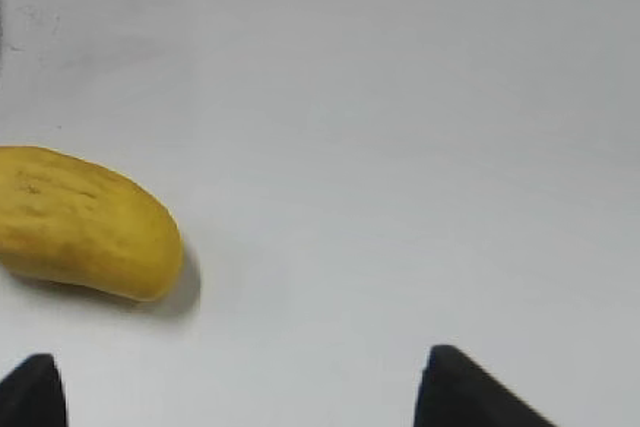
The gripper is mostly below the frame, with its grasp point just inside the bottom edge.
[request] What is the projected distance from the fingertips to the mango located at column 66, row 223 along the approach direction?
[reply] Roughly 7.7in.
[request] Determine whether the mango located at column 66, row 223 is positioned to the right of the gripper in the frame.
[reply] no
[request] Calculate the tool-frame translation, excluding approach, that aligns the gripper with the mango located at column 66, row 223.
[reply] 2.9in left / 1.6in down.
